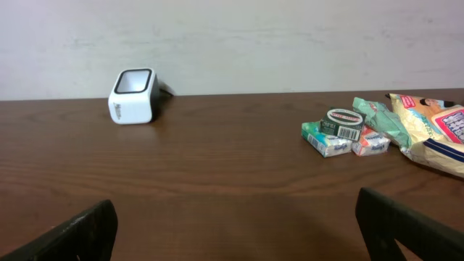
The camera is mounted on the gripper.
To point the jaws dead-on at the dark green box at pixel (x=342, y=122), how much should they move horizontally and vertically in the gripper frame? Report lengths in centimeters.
right: 17.8 centimeters, then down: 7.3 centimeters
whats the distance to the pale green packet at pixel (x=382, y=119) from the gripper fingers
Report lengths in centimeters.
39.9 centimeters
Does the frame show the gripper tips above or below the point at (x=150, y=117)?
below
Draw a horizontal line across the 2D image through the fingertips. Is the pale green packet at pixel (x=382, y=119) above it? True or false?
true
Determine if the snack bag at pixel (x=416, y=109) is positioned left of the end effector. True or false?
false
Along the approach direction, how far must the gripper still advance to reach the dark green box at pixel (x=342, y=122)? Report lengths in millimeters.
275 millimeters
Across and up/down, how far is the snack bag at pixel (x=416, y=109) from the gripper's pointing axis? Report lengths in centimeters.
right: 31.8 centimeters, then down: 6.3 centimeters
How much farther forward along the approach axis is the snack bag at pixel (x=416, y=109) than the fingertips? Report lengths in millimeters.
309 millimeters
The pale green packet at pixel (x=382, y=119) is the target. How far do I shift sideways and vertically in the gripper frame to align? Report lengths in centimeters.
right: 25.6 centimeters, then down: 7.8 centimeters
